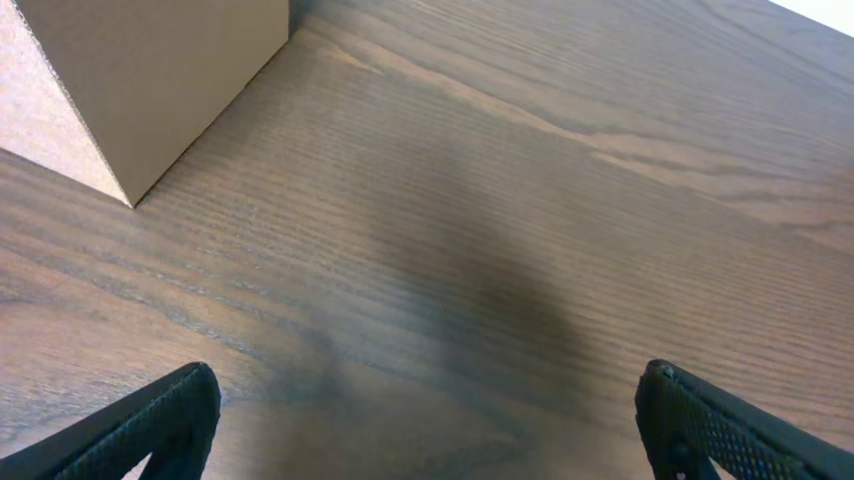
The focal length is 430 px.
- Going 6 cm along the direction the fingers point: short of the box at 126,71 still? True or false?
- true
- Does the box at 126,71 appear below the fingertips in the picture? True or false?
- False.
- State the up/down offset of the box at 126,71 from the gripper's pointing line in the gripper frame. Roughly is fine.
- Target offset 6 cm up.
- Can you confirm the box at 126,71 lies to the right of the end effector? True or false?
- false
